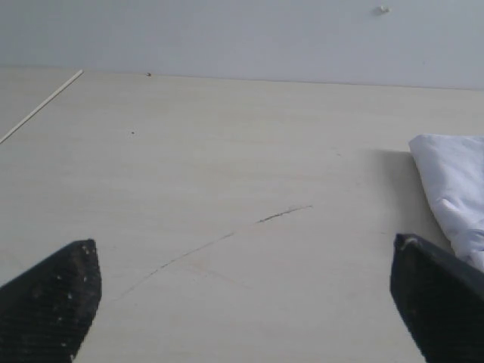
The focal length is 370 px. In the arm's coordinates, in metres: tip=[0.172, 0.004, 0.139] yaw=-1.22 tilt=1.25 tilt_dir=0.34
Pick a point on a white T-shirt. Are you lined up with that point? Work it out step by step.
White T-shirt: pixel (457, 190)
Going straight down, the gripper lands: below the picture
Gap right in the picture: about 0.221 m
Gap up in the picture: about 0.205 m
Picture right, in the arm's axes = (cos(yaw), sin(yaw)) = (cos(-1.22), sin(-1.22)) = (0.344, -0.939)
Picture up, in the arm's axes = (-sin(yaw), cos(yaw)) = (0.939, 0.344)
Move = gap right * picture right + gap up * picture up = 0.221 * (0.344, -0.939) + 0.205 * (0.939, 0.344) = (0.269, -0.137) m
New position = tip + move = (0.172, 0.004) + (0.269, -0.137) = (0.441, -0.133) m
Distance to move = sqrt(0.269^2 + (-0.137)^2) = 0.302 m
Lined up (within 0.02 m)? 0.302 >= 0.02, so no
